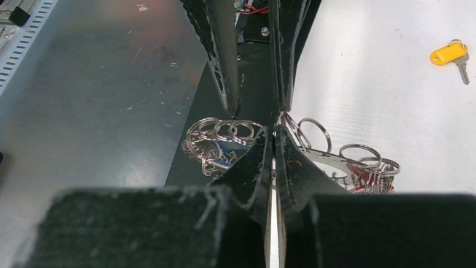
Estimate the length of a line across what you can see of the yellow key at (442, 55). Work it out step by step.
Real size ≈ 4.8 cm
Edge pixels: (431, 61), (465, 45)
Size in pixels = √((465 - 431)² + (61 - 45)²) = 38 px
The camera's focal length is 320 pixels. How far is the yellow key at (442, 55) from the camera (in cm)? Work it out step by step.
Distance from the camera = focal length × real size / size in pixels = 320 × 4.8 / 38 = 40.4 cm
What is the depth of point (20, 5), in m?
0.595
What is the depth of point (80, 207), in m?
0.032
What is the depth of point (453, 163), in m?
0.356
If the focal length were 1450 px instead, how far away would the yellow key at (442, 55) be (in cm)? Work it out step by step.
Distance from the camera = focal length × real size / size in pixels = 1450 × 4.8 / 38 = 183.2 cm
